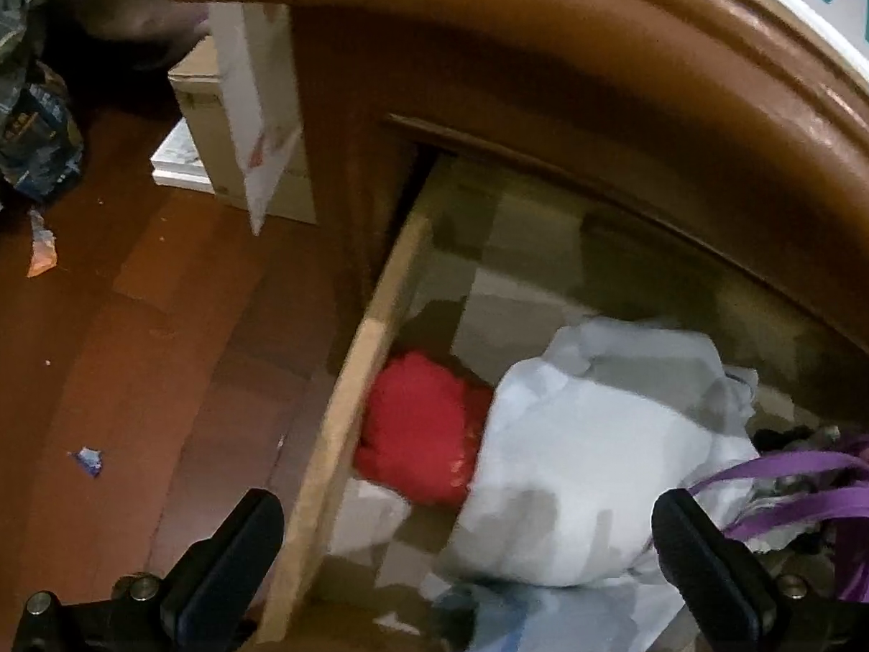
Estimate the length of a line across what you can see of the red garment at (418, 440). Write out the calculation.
Real size ≈ 6.6 cm
Edge pixels: (403, 497), (440, 361)
Size in the image = √((440 - 403)² + (497 - 361)²) = 141 px
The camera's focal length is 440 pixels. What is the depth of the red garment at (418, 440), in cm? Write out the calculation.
Depth = focal length · real size / size in the image = 440 · 6.6 / 141 = 20.6 cm
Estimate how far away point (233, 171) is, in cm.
45.2
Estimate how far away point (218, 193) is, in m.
0.500
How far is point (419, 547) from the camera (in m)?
0.219
